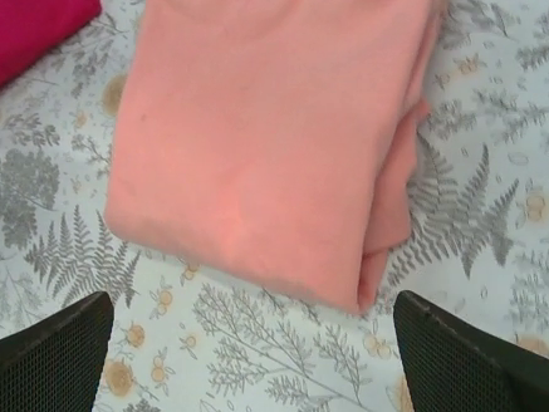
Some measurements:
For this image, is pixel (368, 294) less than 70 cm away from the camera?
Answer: Yes
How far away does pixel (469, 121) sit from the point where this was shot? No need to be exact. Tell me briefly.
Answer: It's 30 cm away.
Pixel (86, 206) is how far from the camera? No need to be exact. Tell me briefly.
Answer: 45 cm, roughly.
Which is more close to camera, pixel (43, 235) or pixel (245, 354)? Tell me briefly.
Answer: Looks like pixel (245, 354).
